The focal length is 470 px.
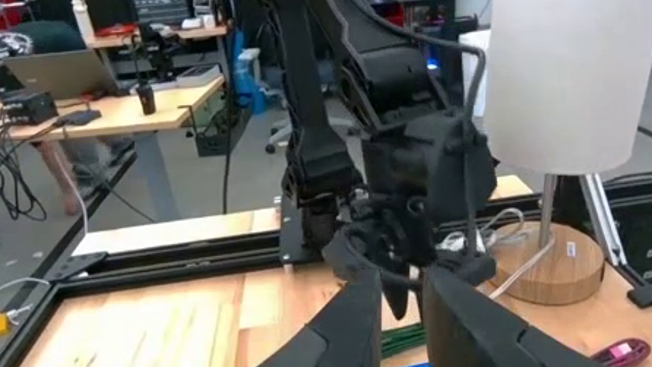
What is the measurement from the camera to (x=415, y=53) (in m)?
0.415

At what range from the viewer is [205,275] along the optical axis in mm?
667

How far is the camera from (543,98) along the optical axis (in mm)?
444

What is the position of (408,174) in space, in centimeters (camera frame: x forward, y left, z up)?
(37.4, -6.6, 0.7)

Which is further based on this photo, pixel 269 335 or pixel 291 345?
pixel 269 335

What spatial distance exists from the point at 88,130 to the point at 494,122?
156.2 centimetres

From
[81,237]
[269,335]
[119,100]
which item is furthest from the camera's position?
[81,237]

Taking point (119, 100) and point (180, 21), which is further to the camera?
point (180, 21)

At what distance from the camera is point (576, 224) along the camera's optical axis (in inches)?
25.29

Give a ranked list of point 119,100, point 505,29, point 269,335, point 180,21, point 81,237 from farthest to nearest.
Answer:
point 180,21, point 81,237, point 119,100, point 269,335, point 505,29

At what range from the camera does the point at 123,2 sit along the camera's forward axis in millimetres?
4409

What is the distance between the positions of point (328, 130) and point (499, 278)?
279 mm

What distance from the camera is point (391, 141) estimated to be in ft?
1.308

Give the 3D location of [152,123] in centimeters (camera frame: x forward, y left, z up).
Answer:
(167.7, 58.8, 20.3)

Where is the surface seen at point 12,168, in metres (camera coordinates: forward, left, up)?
(1.783, 1.125, 0.050)

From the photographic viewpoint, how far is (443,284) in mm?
93

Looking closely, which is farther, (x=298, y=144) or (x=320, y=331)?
(x=298, y=144)

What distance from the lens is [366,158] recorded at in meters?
0.434

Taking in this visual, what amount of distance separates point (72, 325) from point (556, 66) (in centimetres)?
63.0

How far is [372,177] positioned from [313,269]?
0.850 feet

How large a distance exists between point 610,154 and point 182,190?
2613 millimetres

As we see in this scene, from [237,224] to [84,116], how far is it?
1.312 metres

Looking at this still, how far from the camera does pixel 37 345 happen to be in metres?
0.577
